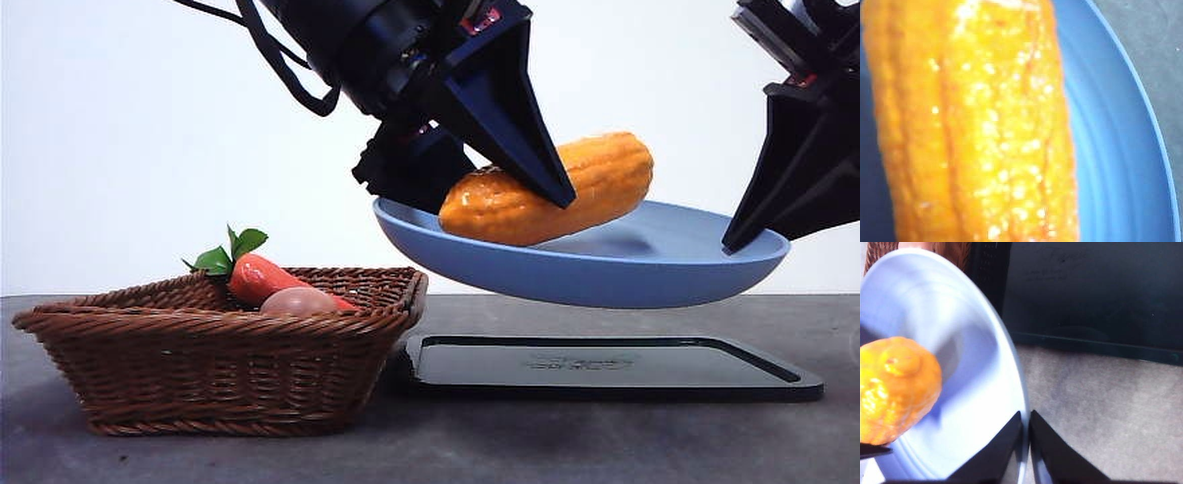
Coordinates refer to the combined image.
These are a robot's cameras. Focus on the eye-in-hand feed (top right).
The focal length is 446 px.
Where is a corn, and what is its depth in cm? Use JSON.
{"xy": [977, 172], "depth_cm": 9.4}
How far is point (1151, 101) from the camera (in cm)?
31.8
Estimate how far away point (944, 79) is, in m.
0.09
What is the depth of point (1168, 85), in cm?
33.0
